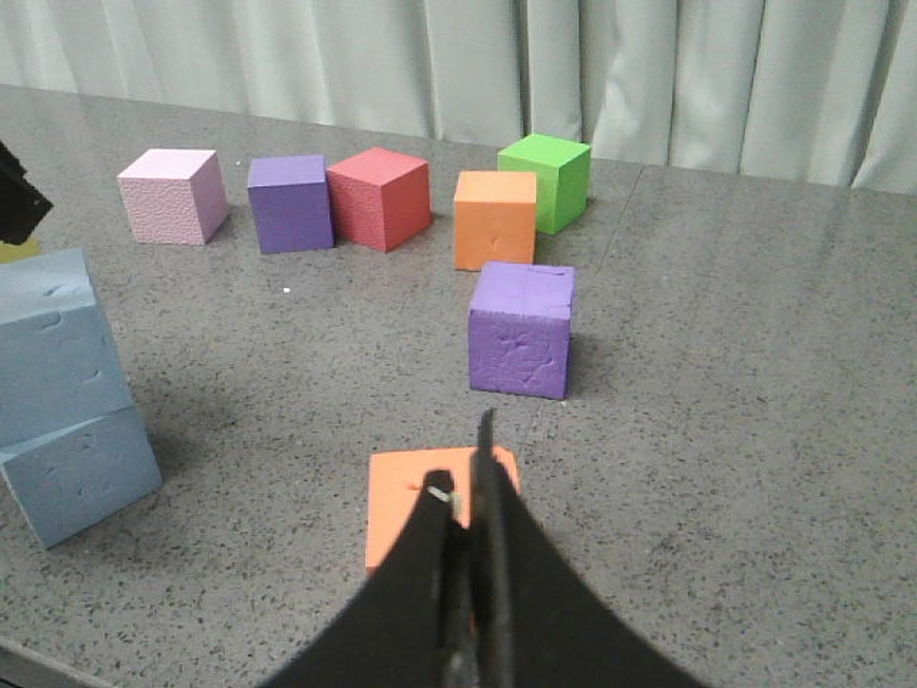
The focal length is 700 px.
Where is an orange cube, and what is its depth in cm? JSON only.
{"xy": [495, 201], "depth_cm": 52.5}
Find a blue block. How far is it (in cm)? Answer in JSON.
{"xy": [72, 476], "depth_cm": 33.7}
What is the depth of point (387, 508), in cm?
28.4
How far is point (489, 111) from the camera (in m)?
0.768
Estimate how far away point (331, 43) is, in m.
0.799
